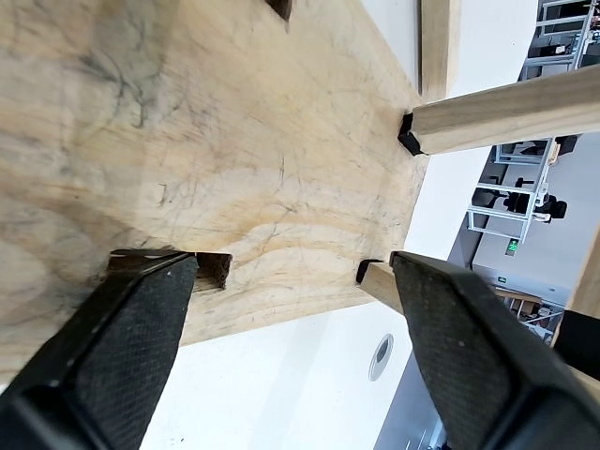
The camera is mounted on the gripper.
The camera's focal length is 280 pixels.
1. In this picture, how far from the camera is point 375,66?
approximately 13.7 cm
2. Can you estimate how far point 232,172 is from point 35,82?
approximately 5.1 cm
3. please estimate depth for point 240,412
approximately 16.1 cm
